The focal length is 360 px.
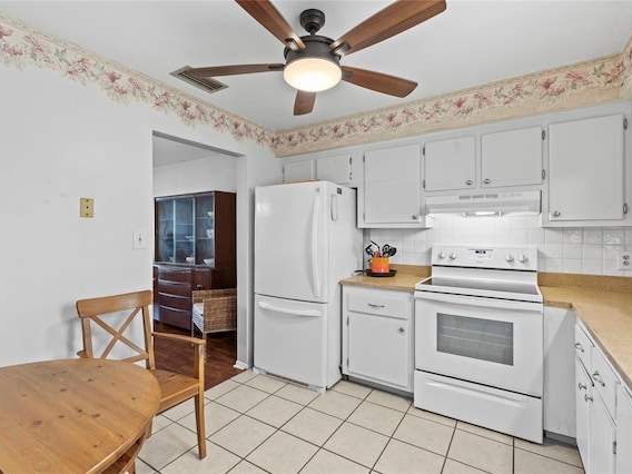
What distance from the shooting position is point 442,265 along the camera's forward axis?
2898 mm

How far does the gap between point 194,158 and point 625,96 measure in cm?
443

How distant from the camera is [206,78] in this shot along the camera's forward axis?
2.47 meters

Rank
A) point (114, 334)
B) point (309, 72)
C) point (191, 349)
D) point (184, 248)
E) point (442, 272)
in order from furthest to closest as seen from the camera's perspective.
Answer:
point (184, 248)
point (191, 349)
point (442, 272)
point (114, 334)
point (309, 72)

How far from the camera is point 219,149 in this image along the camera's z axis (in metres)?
3.01

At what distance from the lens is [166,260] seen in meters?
4.91

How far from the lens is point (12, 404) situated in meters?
1.24

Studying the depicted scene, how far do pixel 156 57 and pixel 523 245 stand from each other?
277 cm

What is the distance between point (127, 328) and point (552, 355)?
8.56ft

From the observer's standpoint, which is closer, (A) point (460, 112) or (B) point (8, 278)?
(B) point (8, 278)

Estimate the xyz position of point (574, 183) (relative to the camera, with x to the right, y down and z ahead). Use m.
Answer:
(1.65, -0.34, 2.34)

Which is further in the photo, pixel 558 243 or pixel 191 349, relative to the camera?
pixel 191 349

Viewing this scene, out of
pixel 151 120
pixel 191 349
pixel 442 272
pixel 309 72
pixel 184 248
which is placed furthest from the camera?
pixel 184 248

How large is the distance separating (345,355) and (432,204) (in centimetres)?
137

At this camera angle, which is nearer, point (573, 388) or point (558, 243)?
point (573, 388)

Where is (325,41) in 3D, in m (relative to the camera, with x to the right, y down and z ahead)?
(0.04, -0.91, 1.70)

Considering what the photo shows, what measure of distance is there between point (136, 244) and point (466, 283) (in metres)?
2.34

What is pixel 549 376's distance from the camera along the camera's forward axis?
2159mm

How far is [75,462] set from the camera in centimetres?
99

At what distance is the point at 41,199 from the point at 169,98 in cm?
110

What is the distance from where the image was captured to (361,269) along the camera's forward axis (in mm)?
3305

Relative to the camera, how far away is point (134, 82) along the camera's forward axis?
2.33 m

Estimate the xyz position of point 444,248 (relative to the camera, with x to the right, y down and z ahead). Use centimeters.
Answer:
(101, 9, 288)
